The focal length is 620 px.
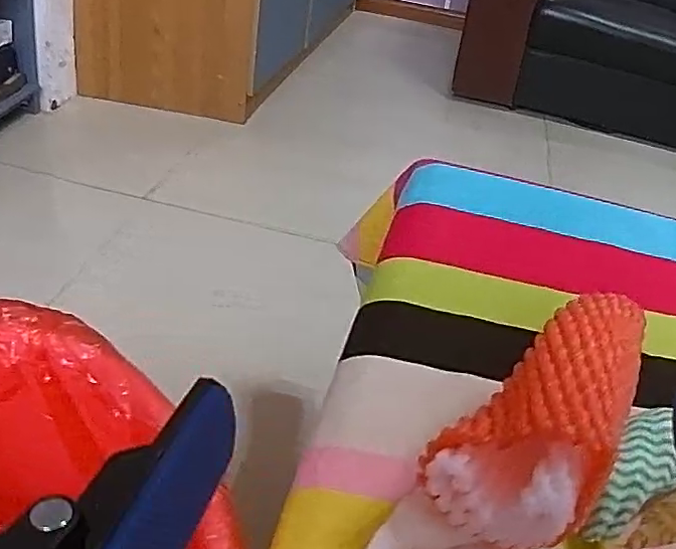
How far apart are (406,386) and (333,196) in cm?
96.1

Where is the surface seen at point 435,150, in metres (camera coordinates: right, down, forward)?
(0.228, -0.296, 1.447)

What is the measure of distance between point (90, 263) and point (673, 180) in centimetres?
141.5

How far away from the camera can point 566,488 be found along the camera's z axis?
0.16 metres

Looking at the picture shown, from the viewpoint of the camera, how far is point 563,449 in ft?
0.55

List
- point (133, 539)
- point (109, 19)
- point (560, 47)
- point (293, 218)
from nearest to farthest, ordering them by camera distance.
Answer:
point (133, 539)
point (293, 218)
point (109, 19)
point (560, 47)

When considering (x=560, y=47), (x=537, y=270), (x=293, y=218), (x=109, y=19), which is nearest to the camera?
(x=537, y=270)

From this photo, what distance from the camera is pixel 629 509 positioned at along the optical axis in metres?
0.22

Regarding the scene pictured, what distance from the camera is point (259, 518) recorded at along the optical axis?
68.8cm

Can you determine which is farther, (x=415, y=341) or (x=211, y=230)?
(x=211, y=230)

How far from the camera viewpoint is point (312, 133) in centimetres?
144.6

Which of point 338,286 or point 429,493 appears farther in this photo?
point 338,286

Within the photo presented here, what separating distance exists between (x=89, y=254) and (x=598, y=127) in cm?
137.9

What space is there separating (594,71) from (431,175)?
1.33m

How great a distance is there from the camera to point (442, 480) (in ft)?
0.62

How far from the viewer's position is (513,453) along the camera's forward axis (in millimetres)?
174

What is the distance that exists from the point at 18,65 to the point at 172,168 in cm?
54.6

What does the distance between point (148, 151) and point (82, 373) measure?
110.3cm

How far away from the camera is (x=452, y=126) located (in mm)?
1560

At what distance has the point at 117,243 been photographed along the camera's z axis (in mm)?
1051

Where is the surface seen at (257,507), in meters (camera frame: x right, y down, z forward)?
(-0.103, 0.275, 0.699)

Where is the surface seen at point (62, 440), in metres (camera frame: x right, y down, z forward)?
(-0.161, 0.096, 0.324)

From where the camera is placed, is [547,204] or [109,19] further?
[109,19]
